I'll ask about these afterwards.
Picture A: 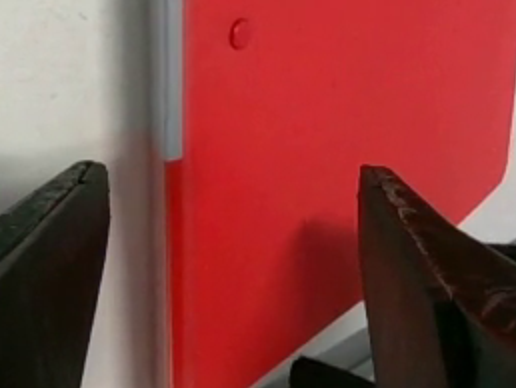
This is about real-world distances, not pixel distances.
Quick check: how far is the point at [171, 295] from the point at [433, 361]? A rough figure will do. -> approx 142 mm
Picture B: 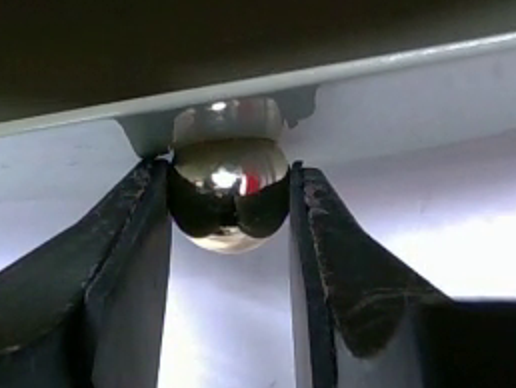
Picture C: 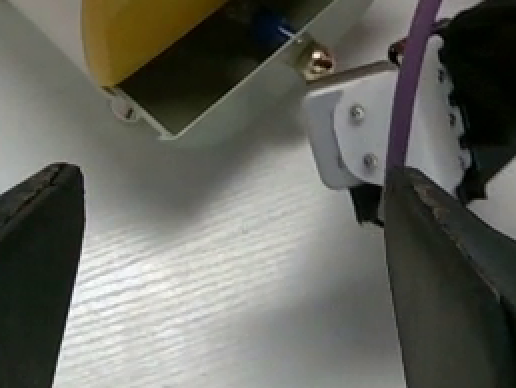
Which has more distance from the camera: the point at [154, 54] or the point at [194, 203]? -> The point at [194, 203] is deeper.
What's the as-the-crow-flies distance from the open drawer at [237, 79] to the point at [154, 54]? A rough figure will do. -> Somewhere around 43 mm.
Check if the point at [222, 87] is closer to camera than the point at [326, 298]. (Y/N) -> Y.
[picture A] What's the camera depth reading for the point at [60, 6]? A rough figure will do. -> Maybe 178 mm.
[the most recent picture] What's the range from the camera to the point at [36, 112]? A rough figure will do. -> Its depth is about 478 mm.
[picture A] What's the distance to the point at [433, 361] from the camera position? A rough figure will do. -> 82 mm from the camera.
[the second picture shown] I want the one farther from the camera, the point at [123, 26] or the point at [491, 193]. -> The farther one is the point at [491, 193].
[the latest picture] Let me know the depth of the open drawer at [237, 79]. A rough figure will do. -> 399 mm or so.
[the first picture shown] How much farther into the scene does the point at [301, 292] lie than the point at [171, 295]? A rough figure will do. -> It's 46 mm farther away.
